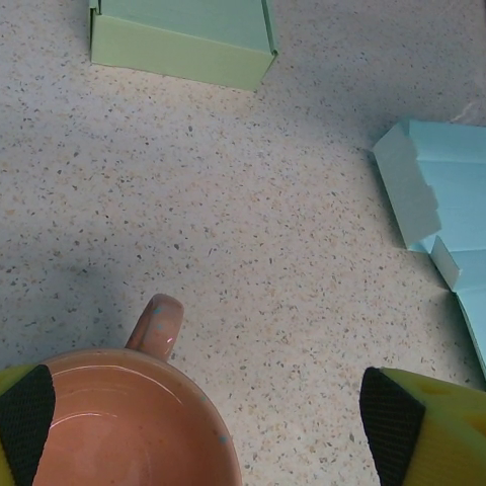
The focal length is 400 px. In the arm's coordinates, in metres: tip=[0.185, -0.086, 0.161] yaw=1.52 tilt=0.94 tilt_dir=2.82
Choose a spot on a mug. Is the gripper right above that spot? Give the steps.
Mug: at (122, 426)
Going straight down, the gripper lands at: (129, 402)
Offset right in the picture ≈ 0.000 m
Offset up in the picture ≈ -0.010 m
Picture right, in the arm's axes = (cos(yaw), sin(yaw)) = (cos(1.52), sin(1.52)) = (0.051, 0.999)
Picture up, in the arm's axes = (-sin(yaw), cos(yaw)) = (-0.999, 0.051)
Move = offset right · picture right + offset up · picture up = 0.000 · (0.051, 0.999) + (-0.010) · (-0.999, 0.051) = (0.010, -0.001) m
New position = tip + move = (0.185, -0.086) + (0.010, -0.001) = (0.195, -0.087) m
Distance to move = √(0.010² + (-0.001)²) = 0.010 m
Lined up (within 0.02 m)? 0.010 < 0.02, so yes
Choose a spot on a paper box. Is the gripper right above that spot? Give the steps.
Paper box: at (475, 233)
Going straight down, the gripper lands at: (129, 402)
Offset right in the picture ≈ 0.335 m
Offset up in the picture ≈ 0.161 m
Picture right, in the arm's axes = (cos(yaw), sin(yaw)) = (cos(1.52), sin(1.52)) = (0.051, 0.999)
Picture up, in the arm's axes = (-sin(yaw), cos(yaw)) = (-0.999, 0.051)
Move = offset right · picture right + offset up · picture up = 0.335 · (0.051, 0.999) + 0.161 · (-0.999, 0.051) = (-0.144, 0.343) m
New position = tip + move = (0.185, -0.086) + (-0.144, 0.343) = (0.041, 0.257) m
Distance to move = √((-0.144)² + 0.343²) = 0.372 m
Lined up (within 0.02 m)? 0.372 ≥ 0.02, so no
